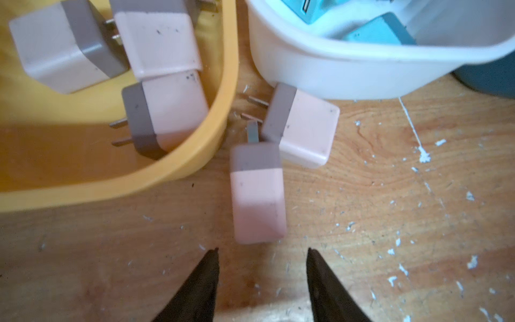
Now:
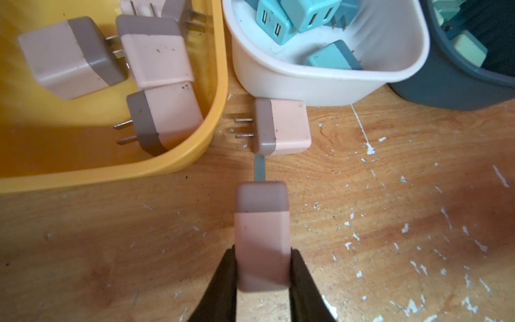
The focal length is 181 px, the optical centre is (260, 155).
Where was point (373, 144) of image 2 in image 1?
[428, 148]
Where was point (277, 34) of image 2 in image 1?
[305, 10]
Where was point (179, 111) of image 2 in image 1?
[181, 106]
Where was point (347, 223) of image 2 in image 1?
[391, 251]
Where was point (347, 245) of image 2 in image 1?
[390, 279]
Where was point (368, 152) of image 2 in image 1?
[422, 159]
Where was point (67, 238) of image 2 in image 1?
[61, 251]
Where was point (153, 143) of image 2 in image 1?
[150, 146]
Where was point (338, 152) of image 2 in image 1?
[381, 158]
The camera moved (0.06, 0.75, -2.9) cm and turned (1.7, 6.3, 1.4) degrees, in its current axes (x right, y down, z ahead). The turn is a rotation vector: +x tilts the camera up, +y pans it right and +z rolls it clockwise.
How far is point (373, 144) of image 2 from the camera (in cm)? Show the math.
Same point in image 1: (428, 148)
Lens distortion: small
With the camera's turn undone = (428, 148) rotated by (-1.7, -6.3, -1.4) degrees = (394, 150)
Shift in x = 394 − 373 = 21 px
Pixels from centre = 394 − 260 = 134 px
Depth = (focal length × move right − pixels from centre × move ahead) ÷ shift = (181 × 0.06 − 134 × (-2.9)) ÷ 21 = (10.86 − (-388.6)) ÷ 21 = 399.46 ÷ 21 = 19.0 cm
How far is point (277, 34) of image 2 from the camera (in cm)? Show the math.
Same point in image 1: (305, 10)
Lens distortion: small, but non-square pixels can throw off triangulation
Depth ≈ 18.5 cm
